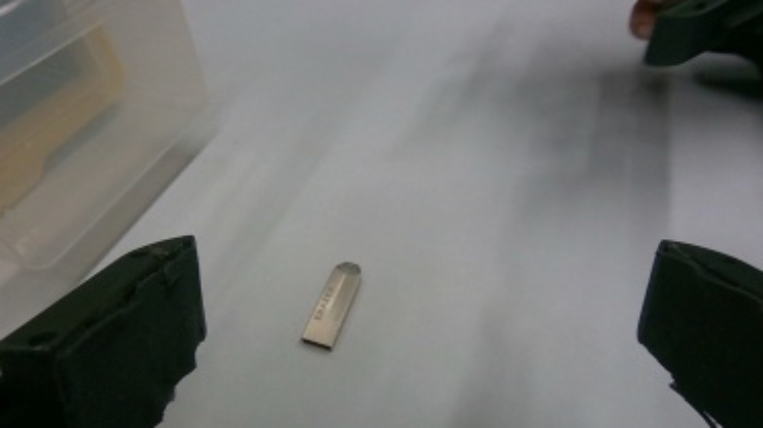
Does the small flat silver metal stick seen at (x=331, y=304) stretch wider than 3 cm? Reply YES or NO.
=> NO.
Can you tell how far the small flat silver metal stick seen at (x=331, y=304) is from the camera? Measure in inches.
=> 6.9
